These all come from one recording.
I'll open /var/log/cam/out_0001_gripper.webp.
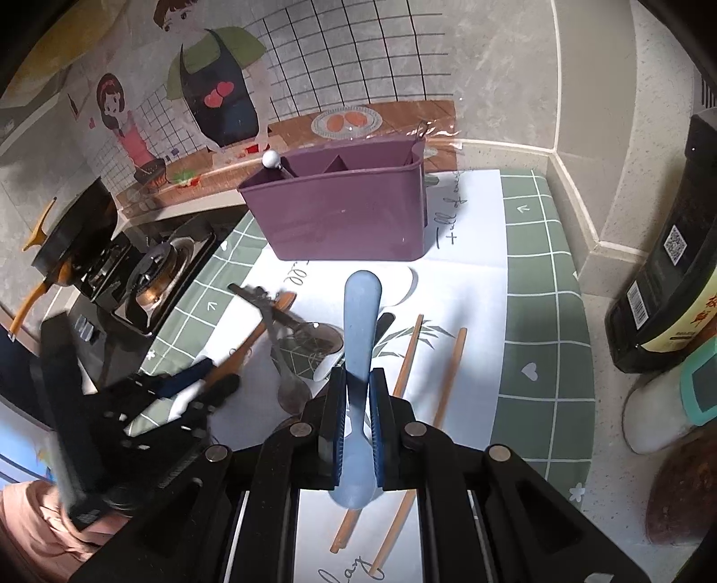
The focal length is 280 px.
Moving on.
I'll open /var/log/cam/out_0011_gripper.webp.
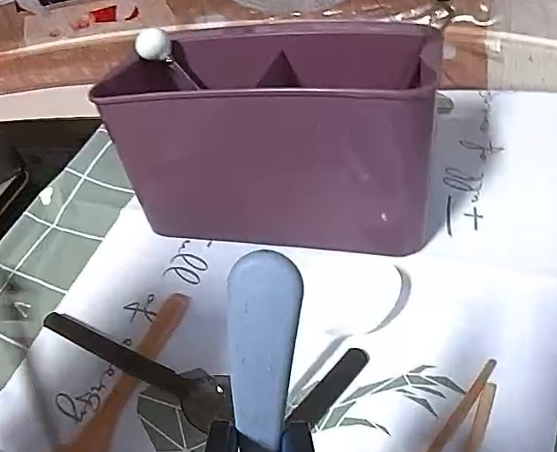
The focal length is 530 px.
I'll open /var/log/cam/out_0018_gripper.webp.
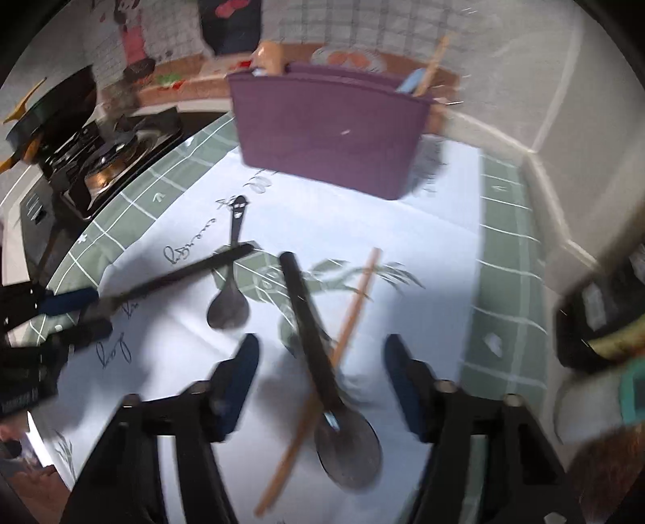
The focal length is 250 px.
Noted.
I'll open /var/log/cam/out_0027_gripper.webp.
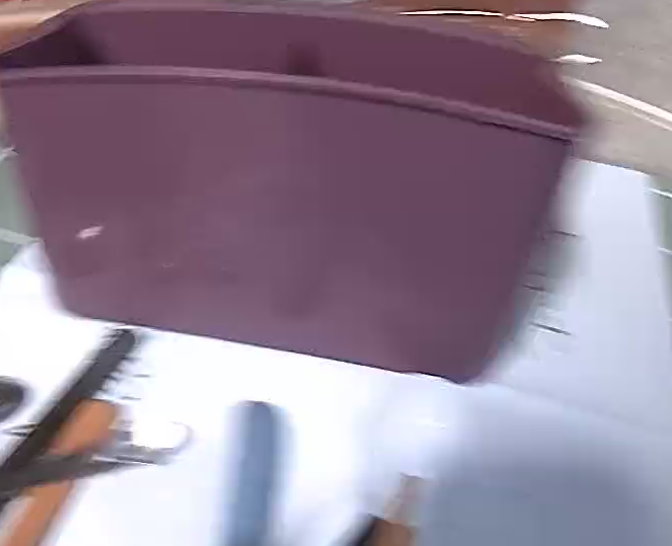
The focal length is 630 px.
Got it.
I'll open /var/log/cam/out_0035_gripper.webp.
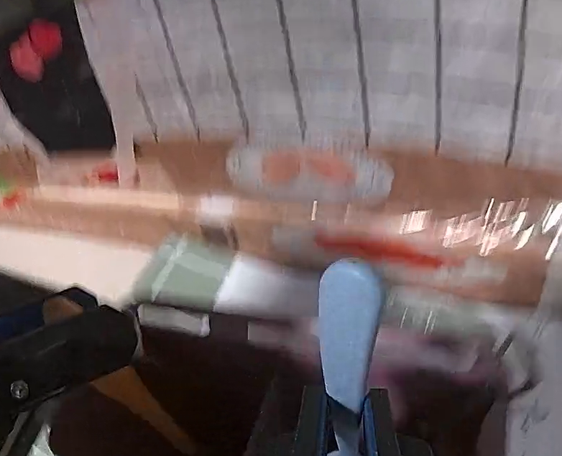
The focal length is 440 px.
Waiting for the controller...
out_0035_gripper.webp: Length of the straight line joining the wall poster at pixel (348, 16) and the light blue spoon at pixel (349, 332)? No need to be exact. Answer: about 0.17 m
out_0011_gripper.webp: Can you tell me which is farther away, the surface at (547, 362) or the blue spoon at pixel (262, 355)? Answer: the surface at (547, 362)
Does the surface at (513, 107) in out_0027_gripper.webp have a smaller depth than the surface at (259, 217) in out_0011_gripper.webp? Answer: yes
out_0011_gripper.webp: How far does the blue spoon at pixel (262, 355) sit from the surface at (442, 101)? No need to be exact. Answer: about 0.36 m
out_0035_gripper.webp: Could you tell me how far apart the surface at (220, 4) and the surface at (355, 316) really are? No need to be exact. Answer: about 0.21 m
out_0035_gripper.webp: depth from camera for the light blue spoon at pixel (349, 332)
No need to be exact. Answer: about 0.10 m
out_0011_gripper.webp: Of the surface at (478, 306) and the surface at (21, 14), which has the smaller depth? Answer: the surface at (478, 306)
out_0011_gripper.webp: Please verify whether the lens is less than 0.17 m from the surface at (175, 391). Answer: no
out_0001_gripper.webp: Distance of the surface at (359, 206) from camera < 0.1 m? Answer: no
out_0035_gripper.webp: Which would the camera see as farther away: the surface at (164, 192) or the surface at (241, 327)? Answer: the surface at (164, 192)
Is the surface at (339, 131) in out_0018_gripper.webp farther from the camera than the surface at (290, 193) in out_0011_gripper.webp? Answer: no
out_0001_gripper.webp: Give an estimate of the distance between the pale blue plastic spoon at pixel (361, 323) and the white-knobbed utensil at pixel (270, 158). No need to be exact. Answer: about 0.27 m
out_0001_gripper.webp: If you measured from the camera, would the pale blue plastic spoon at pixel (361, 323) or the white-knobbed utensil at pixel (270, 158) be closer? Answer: the pale blue plastic spoon
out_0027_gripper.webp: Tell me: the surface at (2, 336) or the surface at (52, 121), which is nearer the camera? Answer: the surface at (52, 121)
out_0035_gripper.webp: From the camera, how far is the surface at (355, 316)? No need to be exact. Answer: about 0.10 m
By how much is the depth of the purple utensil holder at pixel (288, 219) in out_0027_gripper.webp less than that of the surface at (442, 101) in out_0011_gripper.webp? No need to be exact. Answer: 0.21 m
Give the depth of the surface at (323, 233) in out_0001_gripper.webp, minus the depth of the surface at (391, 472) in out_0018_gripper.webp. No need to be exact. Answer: 0.17 m
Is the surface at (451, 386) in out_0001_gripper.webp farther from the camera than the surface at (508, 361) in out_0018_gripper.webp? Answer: yes
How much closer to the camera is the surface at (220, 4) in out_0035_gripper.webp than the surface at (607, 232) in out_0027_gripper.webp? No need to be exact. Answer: 0.08 m
